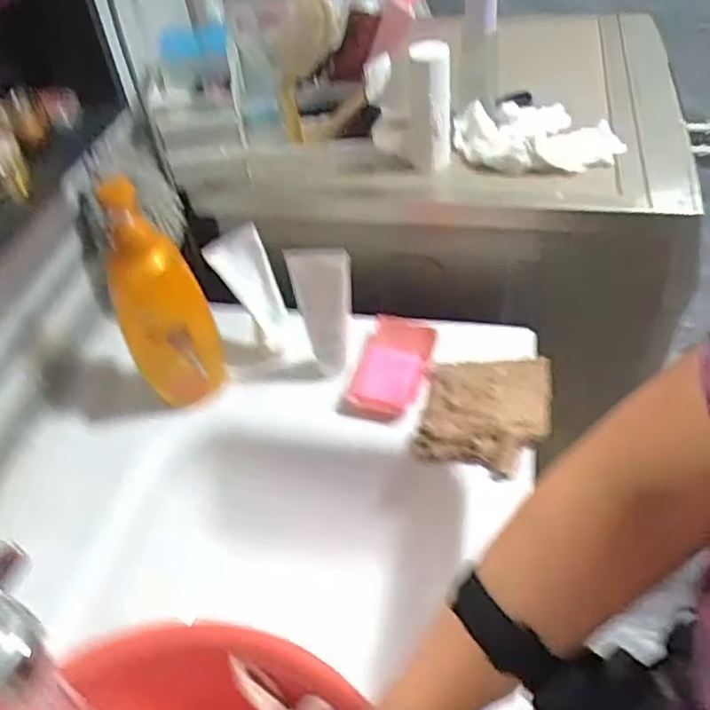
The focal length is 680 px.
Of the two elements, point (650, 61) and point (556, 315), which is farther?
point (650, 61)

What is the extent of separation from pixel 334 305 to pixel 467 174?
9.75 inches

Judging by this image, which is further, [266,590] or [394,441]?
[266,590]

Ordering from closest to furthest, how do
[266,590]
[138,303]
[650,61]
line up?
[138,303], [266,590], [650,61]

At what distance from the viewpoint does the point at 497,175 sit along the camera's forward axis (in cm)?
78.5

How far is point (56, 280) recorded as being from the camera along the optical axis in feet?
2.370

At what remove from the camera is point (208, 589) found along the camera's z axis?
781 mm

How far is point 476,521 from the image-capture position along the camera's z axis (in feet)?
2.289

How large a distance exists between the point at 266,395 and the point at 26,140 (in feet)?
1.121

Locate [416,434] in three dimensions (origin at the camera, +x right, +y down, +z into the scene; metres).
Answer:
(0.062, 0.080, 0.688)

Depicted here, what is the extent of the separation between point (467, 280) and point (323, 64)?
0.313 m

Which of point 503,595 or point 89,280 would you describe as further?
point 89,280

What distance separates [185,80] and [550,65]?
483 mm

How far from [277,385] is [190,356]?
0.111 m

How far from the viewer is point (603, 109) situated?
1007mm

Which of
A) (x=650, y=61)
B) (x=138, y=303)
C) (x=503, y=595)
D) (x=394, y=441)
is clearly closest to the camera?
(x=503, y=595)

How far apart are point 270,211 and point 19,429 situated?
1.202 feet

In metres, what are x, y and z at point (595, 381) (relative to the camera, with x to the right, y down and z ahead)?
(0.338, 0.037, 0.960)

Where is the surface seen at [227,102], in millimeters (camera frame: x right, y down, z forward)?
(-141, -279, 753)

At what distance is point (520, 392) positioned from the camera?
0.691m

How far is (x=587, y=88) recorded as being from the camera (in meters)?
0.970

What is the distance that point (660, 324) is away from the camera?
86.6cm

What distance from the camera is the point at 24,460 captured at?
713 millimetres
